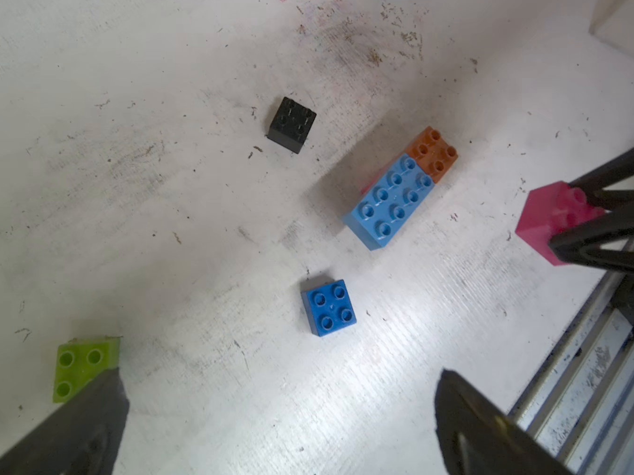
The remaining forward travel before the fingers are even with the light blue brick at <391, 202> is 0.133m.
From the end effector fingertips to the orange brick at <432, 153> it is 0.201m.
The black brick at <292, 124> lies to the gripper's right.
Distance from the fingertips to the lime green brick at <79, 366>: 0.166m.
The side offset from the fingertips to the light blue brick at <391, 202> works out to 0.077m to the right.
The approach depth from the fingertips to the black brick at <292, 124> is about 0.201m.
Distance from the fingertips to the loose dark blue brick at <328, 308>: 0.143m.
